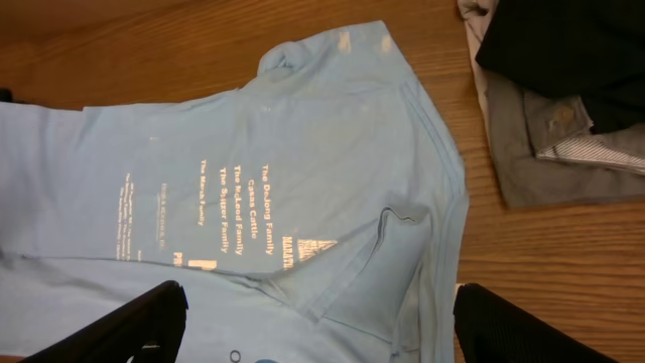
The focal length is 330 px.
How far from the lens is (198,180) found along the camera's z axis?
438 millimetres

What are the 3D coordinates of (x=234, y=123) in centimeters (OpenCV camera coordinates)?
(-11.4, -7.5, 43.5)

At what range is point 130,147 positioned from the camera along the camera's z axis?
0.47 m

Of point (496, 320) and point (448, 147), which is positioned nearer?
point (496, 320)

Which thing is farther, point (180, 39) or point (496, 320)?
point (180, 39)

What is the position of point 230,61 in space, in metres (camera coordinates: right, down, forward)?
(-0.123, -0.164, 0.449)

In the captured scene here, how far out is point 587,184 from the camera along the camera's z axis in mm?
288

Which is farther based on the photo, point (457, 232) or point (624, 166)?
point (457, 232)

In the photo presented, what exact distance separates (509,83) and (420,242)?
18.4cm

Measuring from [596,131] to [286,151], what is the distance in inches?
12.01

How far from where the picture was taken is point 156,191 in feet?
1.48

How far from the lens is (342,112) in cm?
40.2

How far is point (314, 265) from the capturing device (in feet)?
1.27

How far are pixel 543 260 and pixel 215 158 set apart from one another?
40.0 cm

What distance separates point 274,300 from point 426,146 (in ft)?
0.84

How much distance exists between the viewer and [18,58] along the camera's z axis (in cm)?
54.7

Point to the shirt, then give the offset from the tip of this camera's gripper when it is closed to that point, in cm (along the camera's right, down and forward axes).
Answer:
(333, 151), offset (1.7, -6.9, 30.4)

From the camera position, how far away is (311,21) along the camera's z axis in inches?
16.79
